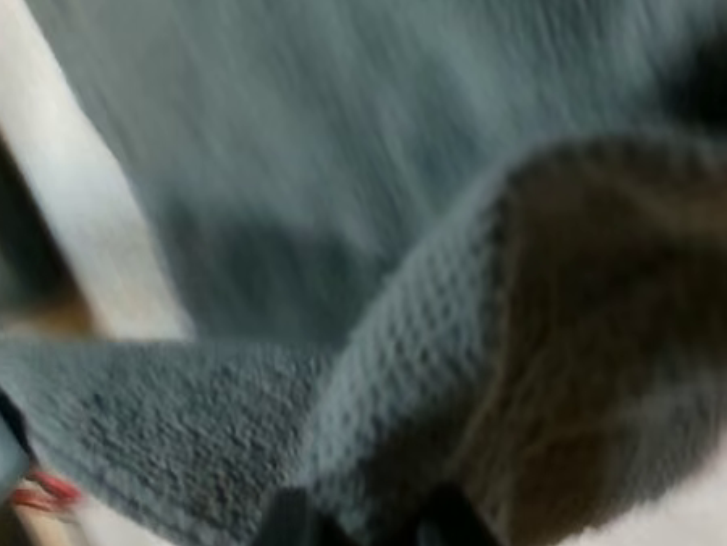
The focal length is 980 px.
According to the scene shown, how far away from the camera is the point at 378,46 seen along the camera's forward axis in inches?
8.91

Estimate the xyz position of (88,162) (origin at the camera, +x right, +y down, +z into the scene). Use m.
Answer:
(-0.101, -0.041, 0.361)

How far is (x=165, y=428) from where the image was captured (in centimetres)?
18.4

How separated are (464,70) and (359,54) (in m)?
0.033

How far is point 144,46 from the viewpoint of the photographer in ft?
0.967

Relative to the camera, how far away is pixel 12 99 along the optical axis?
0.395 meters

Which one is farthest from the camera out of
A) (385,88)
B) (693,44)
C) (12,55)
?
(12,55)

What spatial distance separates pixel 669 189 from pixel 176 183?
7.85 inches

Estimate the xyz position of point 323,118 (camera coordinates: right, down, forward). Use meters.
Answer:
(-0.010, -0.039, 0.251)

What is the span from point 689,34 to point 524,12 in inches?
1.42

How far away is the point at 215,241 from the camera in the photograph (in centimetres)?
31.2

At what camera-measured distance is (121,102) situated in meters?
0.321

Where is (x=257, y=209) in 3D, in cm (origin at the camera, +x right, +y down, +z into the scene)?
(-3.1, -1.9, 29.1)

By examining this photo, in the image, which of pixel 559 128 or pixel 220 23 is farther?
pixel 220 23

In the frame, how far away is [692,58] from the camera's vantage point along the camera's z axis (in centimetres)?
16.4

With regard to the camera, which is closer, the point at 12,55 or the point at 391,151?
the point at 391,151

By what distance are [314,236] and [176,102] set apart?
0.199 ft

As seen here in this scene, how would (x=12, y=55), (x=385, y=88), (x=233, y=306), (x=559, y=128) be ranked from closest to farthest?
(x=559, y=128), (x=385, y=88), (x=233, y=306), (x=12, y=55)

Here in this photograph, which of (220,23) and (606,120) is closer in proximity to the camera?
(606,120)

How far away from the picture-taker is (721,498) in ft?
0.608

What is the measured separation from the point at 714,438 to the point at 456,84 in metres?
0.089

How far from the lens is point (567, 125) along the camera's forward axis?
0.191m

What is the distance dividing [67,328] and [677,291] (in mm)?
323
